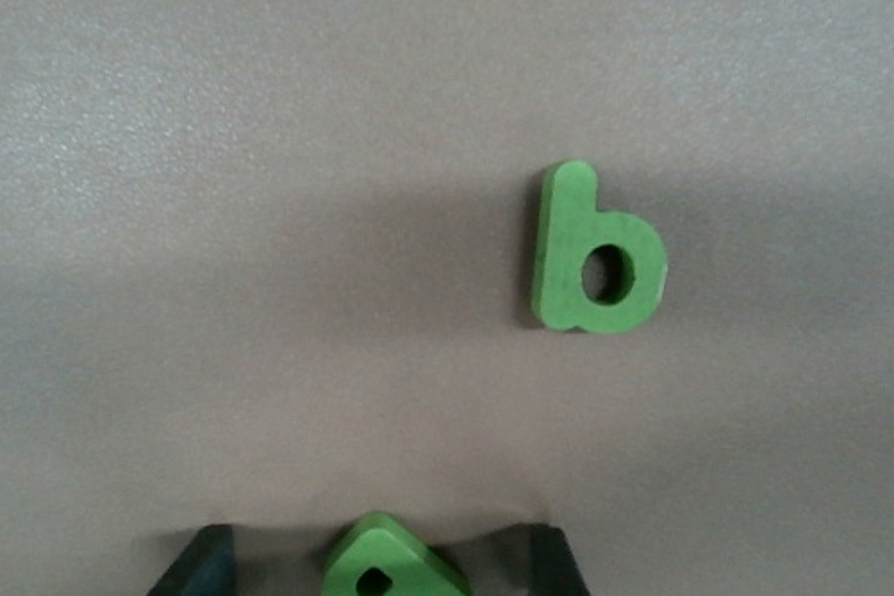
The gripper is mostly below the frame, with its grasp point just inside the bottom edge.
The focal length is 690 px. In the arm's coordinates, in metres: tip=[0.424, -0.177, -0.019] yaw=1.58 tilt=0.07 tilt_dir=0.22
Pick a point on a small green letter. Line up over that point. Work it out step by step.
Small green letter: at (575, 231)
Going straight down, the gripper lands at: (381, 581)
Error right in the picture ≈ 0.040 m
Error up in the picture ≈ 0.083 m
Picture right, in the arm's axes = (cos(yaw), sin(yaw)) = (cos(1.58), sin(1.58)) = (-0.009, 1.000)
Picture up, in the arm's axes = (-sin(yaw), cos(yaw)) = (-1.000, -0.009)
Move = error right × picture right + error up × picture up = 0.040 × (-0.009, 1.000) + 0.083 × (-1.000, -0.009) = (-0.083, 0.039) m
New position = tip + move = (0.424, -0.177) + (-0.083, 0.039) = (0.341, -0.138) m
Length of the move = √((-0.083)² + 0.039²) = 0.092 m
Already lined up (within 0.02 m)? 0.092 ≥ 0.02, so no
